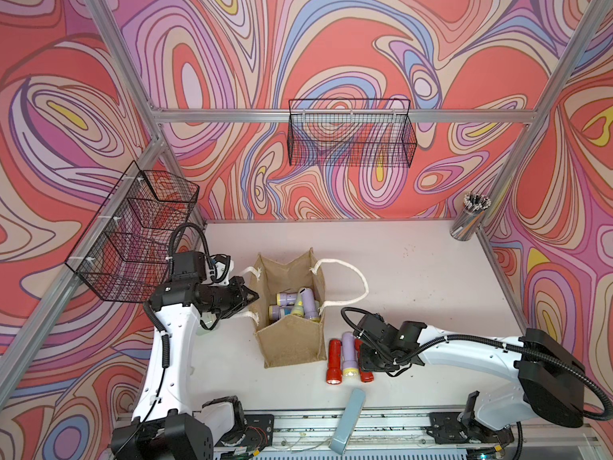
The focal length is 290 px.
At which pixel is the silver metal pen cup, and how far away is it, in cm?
(475, 205), 103.1 cm
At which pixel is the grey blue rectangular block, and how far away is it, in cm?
(339, 444), 69.7 cm
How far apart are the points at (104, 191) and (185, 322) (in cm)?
48.5
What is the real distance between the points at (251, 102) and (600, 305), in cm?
108.9
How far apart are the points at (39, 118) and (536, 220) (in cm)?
128.5
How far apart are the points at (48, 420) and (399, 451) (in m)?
0.766
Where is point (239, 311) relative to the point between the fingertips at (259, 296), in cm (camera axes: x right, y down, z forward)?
-3.0, 2.3, -6.8
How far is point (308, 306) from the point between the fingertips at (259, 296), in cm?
15.7
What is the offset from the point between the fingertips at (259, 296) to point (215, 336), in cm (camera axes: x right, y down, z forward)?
-17.5, 14.9, 15.7
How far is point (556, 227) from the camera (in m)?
0.852
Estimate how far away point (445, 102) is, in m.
0.904
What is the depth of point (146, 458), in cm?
40.8
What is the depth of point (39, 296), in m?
0.572
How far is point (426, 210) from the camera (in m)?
1.237
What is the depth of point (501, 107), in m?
0.909
